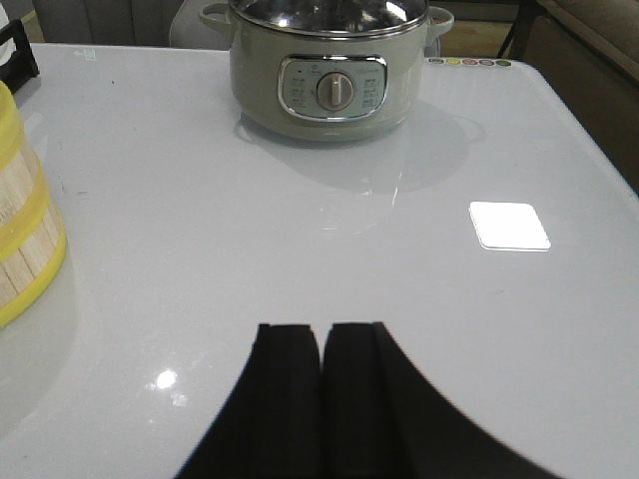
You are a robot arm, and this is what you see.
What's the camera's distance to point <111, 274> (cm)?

The camera is 43.5 centimetres from point <111, 274>.

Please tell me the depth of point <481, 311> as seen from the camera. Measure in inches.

16.4 inches or so.

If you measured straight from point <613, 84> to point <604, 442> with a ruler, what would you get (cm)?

Estimated: 111.0 centimetres.

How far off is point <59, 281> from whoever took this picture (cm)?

Around 42.6 centimetres.

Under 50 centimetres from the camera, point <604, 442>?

yes

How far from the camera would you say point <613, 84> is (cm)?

That's 119.0 centimetres.

